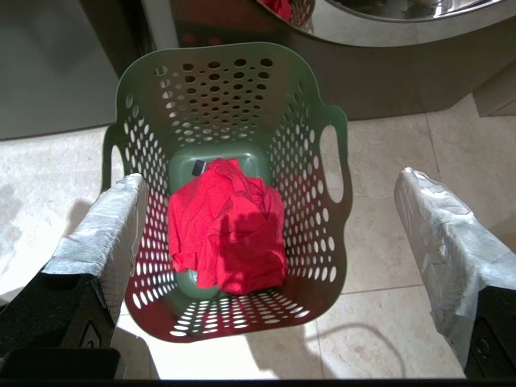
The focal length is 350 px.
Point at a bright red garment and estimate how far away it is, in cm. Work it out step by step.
Pixel: (227, 225)
Opposite edges: (221, 158), (230, 293)
Apparent size = √((230 - 221)² + (293 - 158)²) = 135 px
Physical size ≈ 26.1 cm
Depth = focal length × physical size / apparent size = 350 × 26.1 / 135 = 67.7 cm
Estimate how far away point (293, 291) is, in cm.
55.1
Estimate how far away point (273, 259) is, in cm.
62.7
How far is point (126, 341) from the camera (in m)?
0.638
